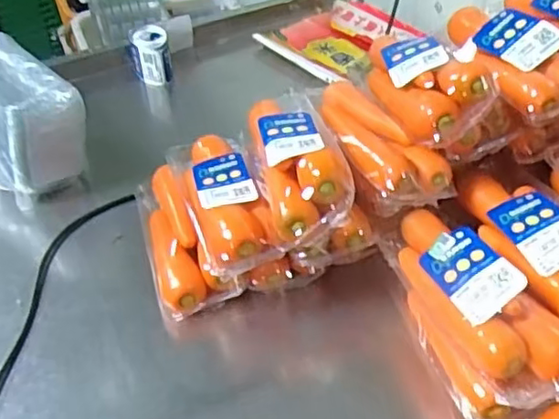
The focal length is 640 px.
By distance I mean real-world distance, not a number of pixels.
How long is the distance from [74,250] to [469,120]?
1.570 feet

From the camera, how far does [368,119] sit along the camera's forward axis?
0.727 m

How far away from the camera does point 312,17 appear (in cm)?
116.5

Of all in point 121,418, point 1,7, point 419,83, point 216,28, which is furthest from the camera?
point 1,7

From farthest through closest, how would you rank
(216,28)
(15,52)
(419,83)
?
1. (216,28)
2. (15,52)
3. (419,83)

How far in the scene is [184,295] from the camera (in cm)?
66.5

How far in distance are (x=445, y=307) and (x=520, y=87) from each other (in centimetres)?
26.0

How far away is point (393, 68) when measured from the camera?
685 millimetres

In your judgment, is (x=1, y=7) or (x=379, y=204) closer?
(x=379, y=204)

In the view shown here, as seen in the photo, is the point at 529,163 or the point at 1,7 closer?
the point at 529,163

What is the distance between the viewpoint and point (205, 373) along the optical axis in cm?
64.3

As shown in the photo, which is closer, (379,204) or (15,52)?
(379,204)

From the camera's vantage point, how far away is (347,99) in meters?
0.776

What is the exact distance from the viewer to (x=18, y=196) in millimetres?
828

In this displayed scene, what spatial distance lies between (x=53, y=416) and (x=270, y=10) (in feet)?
2.773

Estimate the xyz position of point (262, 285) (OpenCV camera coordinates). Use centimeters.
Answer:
(-1.8, 8.2, 69.0)

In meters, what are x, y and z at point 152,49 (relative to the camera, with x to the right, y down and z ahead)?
(-0.198, -0.251, 1.004)

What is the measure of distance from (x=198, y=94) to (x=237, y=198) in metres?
0.456

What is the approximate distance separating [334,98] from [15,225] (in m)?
0.458

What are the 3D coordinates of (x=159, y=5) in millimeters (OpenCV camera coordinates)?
(-307, -523, 1633)

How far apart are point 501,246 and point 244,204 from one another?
0.268m

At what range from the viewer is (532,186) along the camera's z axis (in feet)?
2.304

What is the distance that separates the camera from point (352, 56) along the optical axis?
3.529 ft
